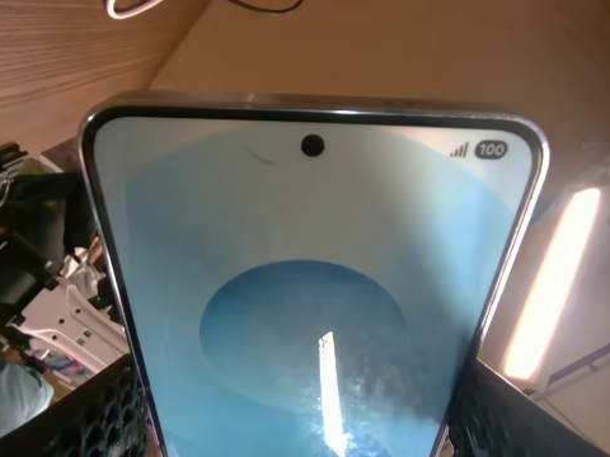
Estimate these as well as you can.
Q: Report the point-to-point distance between the phone at pixel (313, 292) and point (201, 385). Use cm. Just the number.
A: 3.5
Q: Which is nearer to us in this shot, point (257, 60) or the phone at pixel (313, 292)?
A: phone at pixel (313, 292)
Q: Point (599, 90) vs point (1, 307): is the first one nearer the camera?
A: no
Q: How far from the camera would you say point (201, 385) is in cm? Just the number.
A: 9.0
Q: Please tell me the depth of point (524, 164) as seen from the camera. Use cm. Just the number.
A: 6.4
Q: how far is point (200, 309) from point (1, 307) in real life
Use cm. Just the number.
A: 45.8
Q: Please tell me the depth of point (200, 309) as seen from the camera. Use cm. Just the number.
A: 8.0
